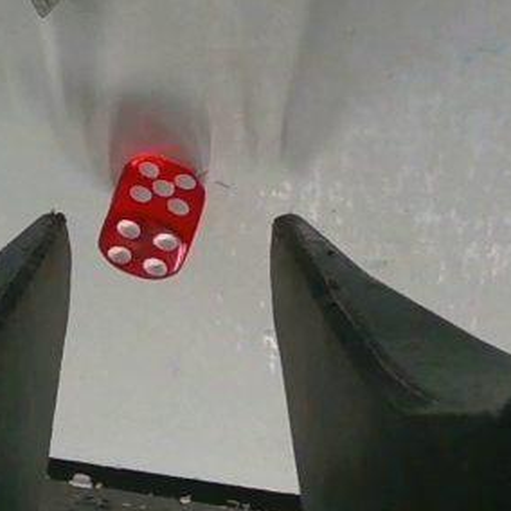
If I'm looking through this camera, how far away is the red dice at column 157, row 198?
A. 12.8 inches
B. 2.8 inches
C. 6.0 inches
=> C.
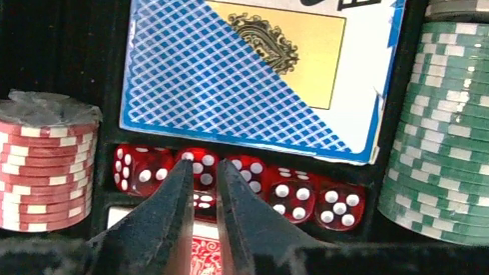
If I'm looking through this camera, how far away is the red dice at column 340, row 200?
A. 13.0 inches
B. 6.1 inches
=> B.
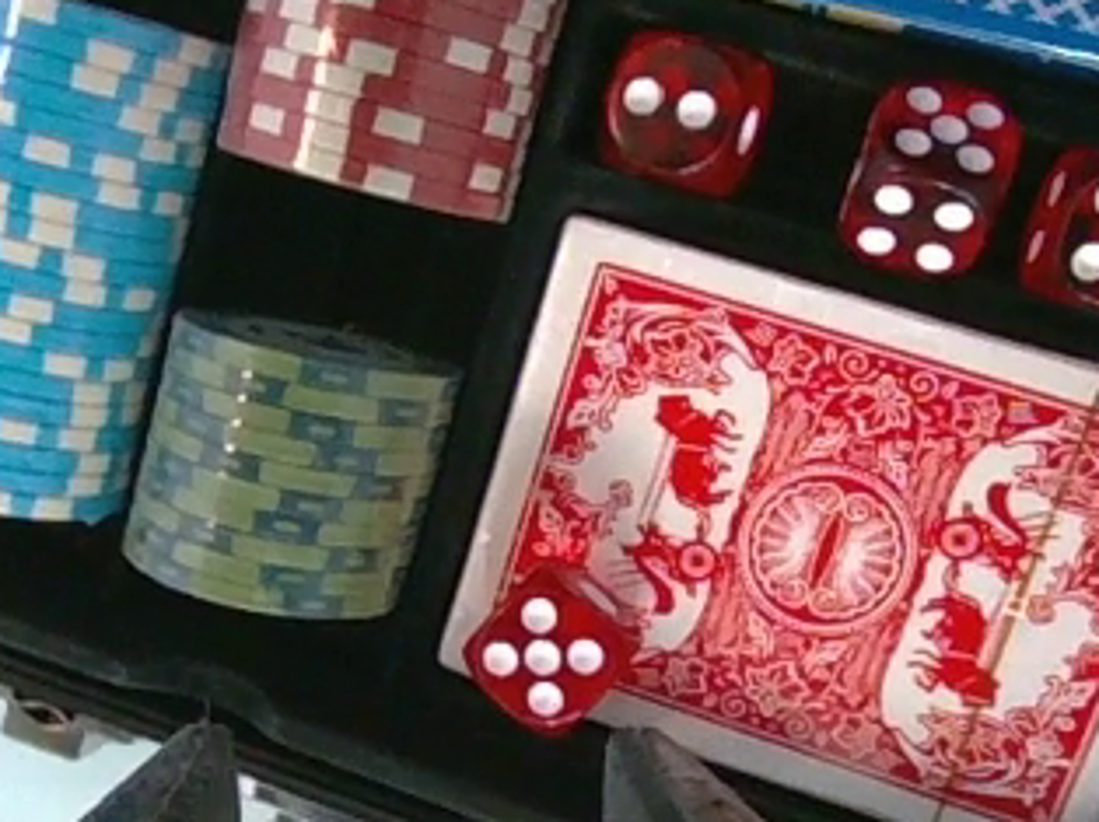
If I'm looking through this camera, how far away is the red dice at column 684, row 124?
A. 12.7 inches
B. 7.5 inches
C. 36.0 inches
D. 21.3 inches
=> B.
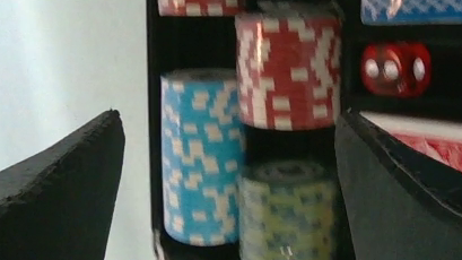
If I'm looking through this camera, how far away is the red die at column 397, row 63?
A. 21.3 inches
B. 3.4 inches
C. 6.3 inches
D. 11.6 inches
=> C.
